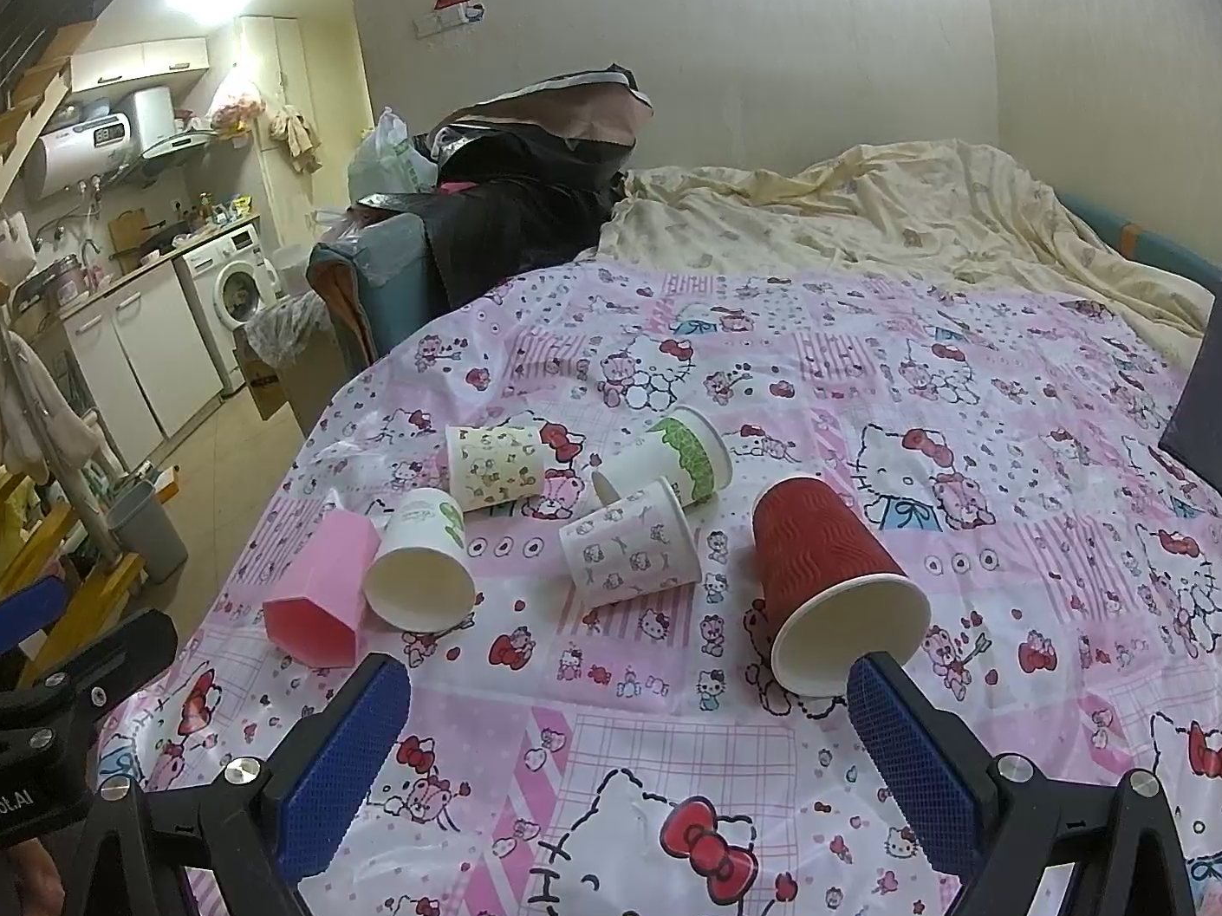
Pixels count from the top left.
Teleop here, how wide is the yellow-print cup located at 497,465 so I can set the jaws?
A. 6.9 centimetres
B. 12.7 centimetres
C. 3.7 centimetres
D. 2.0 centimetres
A
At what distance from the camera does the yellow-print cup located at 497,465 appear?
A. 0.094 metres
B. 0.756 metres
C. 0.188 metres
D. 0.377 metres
D
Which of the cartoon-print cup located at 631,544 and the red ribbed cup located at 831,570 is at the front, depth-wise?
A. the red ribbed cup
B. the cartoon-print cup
A
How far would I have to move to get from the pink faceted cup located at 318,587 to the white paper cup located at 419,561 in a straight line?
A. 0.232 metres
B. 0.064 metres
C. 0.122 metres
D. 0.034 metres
B
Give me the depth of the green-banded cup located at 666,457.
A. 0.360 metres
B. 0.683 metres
A
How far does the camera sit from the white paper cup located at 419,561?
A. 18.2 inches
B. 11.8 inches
B
